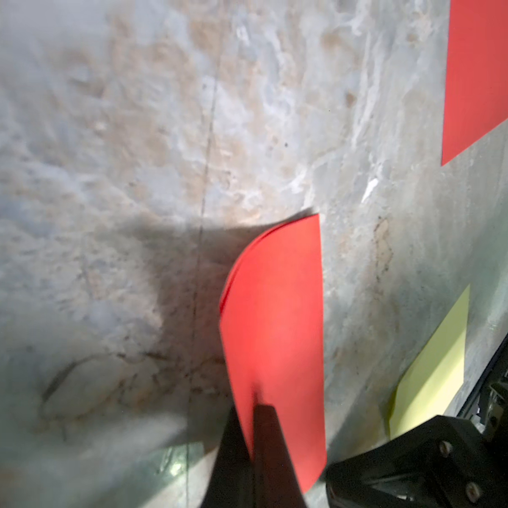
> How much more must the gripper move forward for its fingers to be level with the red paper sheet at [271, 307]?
1.5 cm
